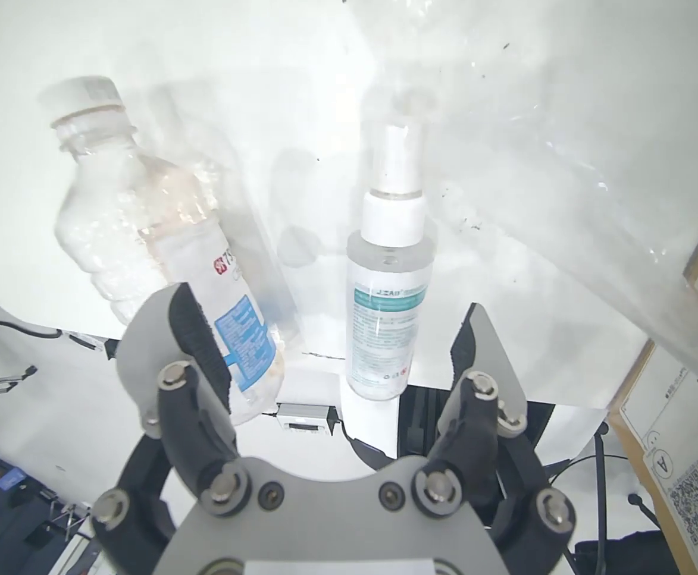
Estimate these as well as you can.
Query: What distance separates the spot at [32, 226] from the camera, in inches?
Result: 7.6 in
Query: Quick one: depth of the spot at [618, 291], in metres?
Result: 0.144 m
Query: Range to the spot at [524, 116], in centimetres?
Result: 11.5 cm
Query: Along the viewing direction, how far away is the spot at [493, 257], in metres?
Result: 0.148 m
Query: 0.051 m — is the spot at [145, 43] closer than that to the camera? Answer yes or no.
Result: no
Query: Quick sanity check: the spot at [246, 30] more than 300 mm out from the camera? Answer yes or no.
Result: no
